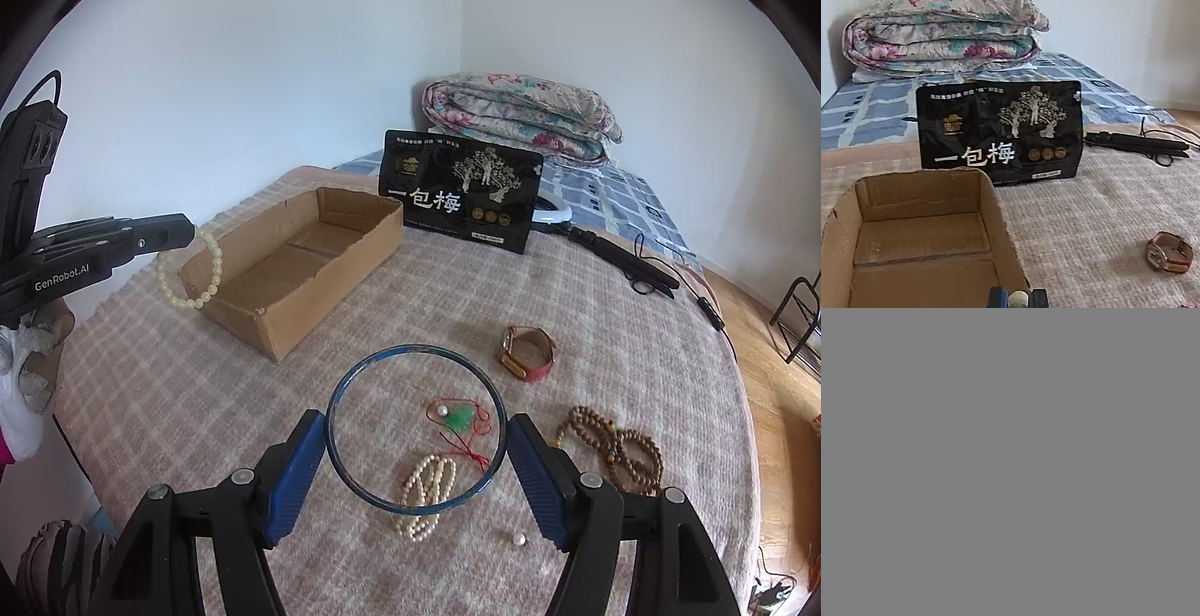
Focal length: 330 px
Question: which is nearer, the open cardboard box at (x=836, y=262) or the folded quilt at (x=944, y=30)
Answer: the open cardboard box

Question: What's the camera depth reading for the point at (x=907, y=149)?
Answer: about 58.4 cm

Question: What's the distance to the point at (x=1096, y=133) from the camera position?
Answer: about 63.3 cm

